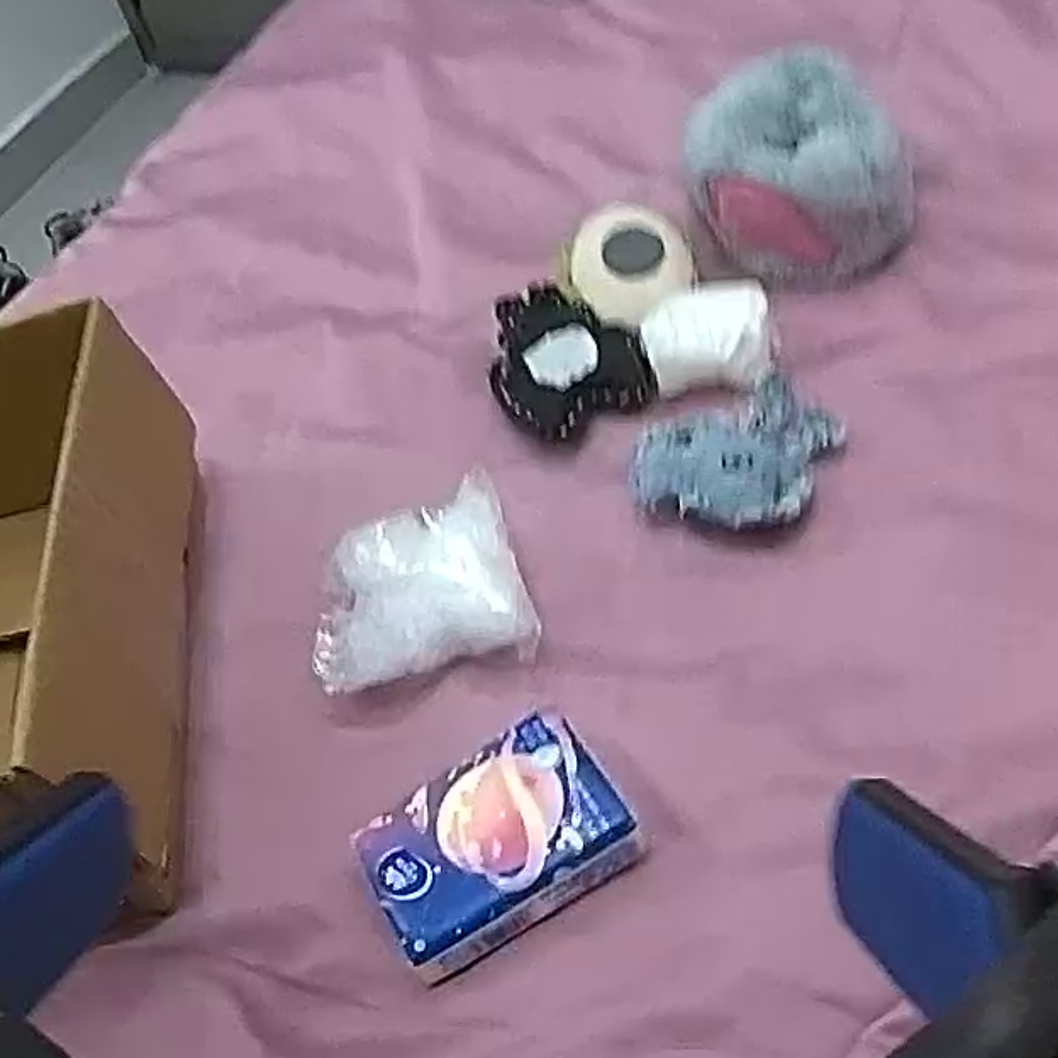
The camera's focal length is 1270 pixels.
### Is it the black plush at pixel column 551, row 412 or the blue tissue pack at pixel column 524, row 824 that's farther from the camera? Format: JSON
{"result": "black plush"}

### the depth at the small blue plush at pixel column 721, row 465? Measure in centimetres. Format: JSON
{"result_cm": 39.6}

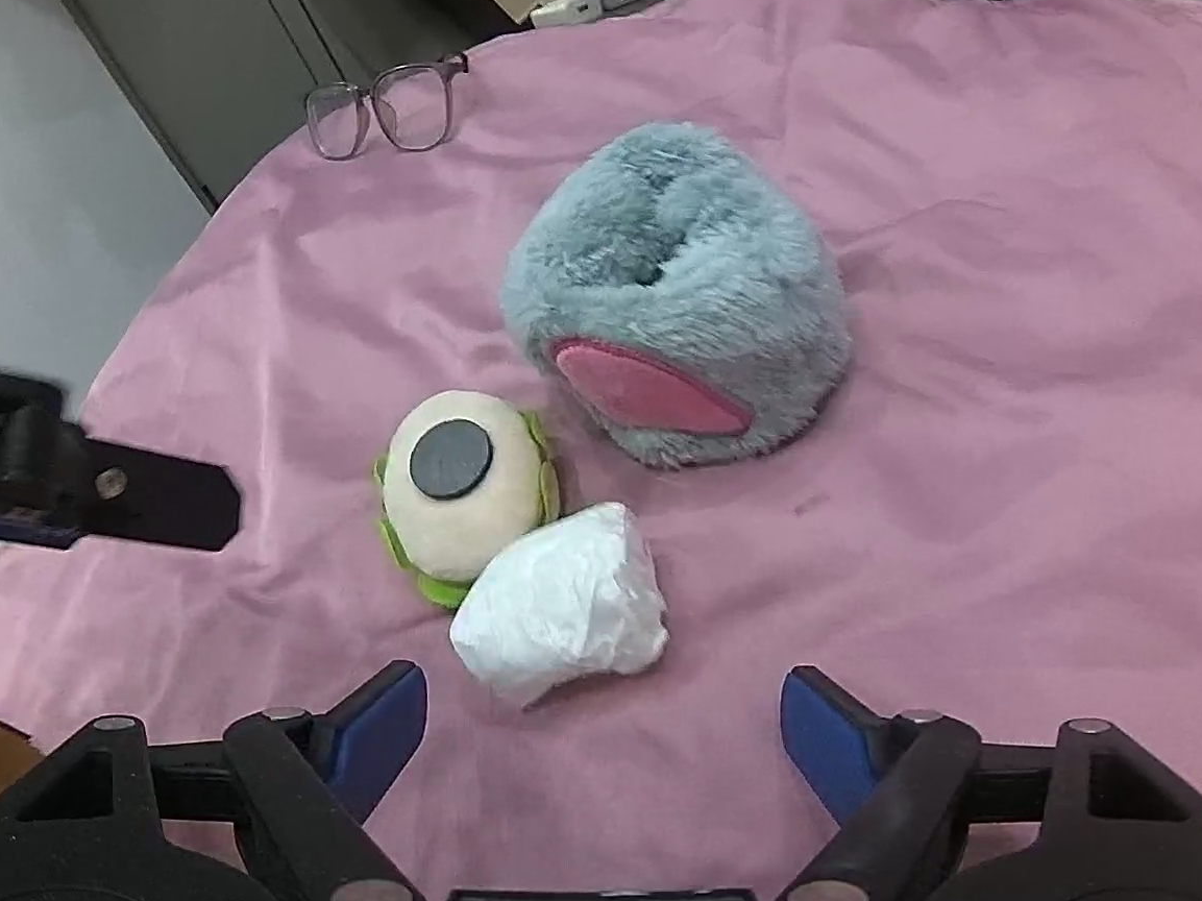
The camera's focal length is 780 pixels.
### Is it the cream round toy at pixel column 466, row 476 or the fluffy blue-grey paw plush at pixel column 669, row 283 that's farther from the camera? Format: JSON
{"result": "cream round toy"}

